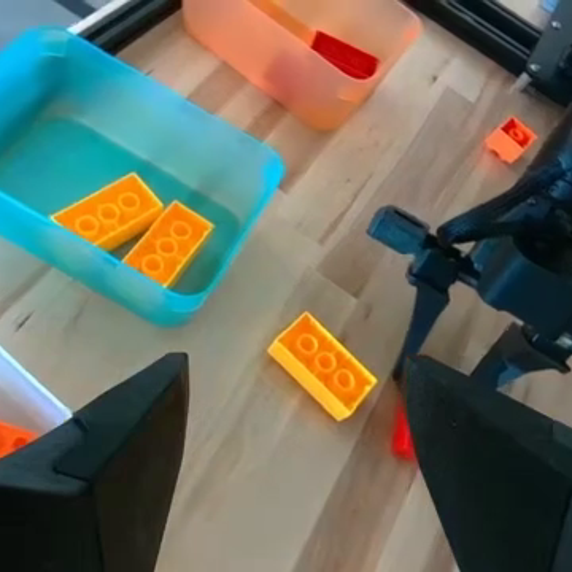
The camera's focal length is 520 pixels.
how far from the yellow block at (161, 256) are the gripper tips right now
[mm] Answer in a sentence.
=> From the end effector fingertips to the yellow block at (161, 256) it is 234 millimeters.
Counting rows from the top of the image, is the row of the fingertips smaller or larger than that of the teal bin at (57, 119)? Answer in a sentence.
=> The row number is larger for the fingertips.
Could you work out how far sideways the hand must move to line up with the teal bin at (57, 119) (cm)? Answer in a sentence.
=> The lateral move that lines the hand up with the teal bin at (57, 119) is 15.8 centimeters to the left.
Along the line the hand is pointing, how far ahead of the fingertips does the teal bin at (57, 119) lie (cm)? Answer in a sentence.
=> To be level with the teal bin at (57, 119), the gripper must still advance 30.0 centimeters.
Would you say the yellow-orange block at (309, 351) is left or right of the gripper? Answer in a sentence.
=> With the gripper as reference, the yellow-orange block at (309, 351) sits to the right.
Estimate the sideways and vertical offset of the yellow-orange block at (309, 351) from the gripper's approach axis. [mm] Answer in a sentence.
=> The alignment correction needed for the yellow-orange block at (309, 351) in the gripper's own frame is 22 millimeters to the right and 95 millimeters down.
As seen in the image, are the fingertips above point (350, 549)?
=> Yes.
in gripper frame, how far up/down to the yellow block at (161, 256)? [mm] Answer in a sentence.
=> For the arm to point straight at the yellow block at (161, 256), its up/down shift in the gripper's frame is 36 millimeters down.
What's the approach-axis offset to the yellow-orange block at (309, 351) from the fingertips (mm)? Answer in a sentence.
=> The approach depth from the fingertips to the yellow-orange block at (309, 351) is about 203 millimeters.
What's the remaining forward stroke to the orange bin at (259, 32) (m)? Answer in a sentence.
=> Looking down the gripper's axis, the fingertips are behind the orange bin at (259, 32) by 0.355 meters.
